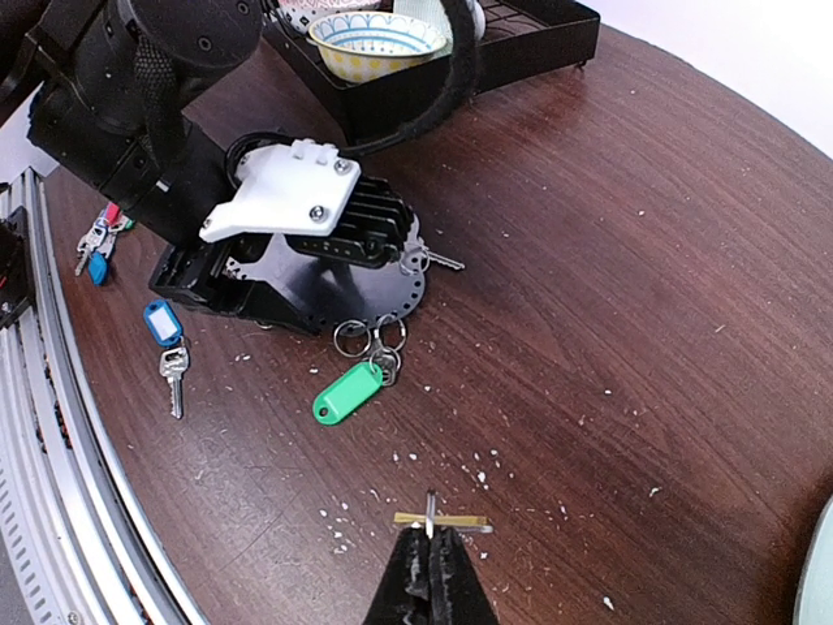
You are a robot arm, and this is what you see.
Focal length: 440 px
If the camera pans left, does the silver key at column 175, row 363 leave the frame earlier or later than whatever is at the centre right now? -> Later.
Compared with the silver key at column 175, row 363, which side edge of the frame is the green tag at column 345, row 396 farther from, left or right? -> Left.
